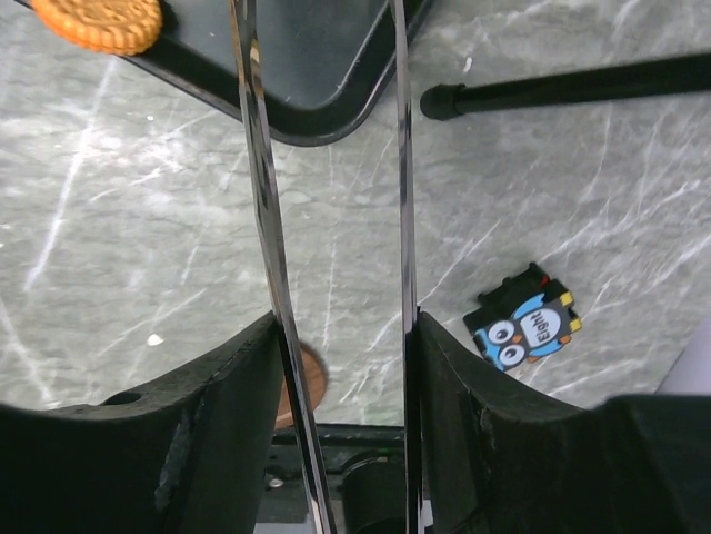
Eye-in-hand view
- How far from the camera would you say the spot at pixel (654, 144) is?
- Roughly 27.8 centimeters.
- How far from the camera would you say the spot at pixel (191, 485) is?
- Roughly 7.0 centimeters.
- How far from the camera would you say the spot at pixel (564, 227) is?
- Roughly 29.8 centimeters.
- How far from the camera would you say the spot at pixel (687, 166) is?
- Roughly 28.8 centimeters.
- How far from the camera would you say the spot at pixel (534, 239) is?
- Roughly 30.0 centimeters.
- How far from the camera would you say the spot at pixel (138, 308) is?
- Roughly 28.5 centimeters.
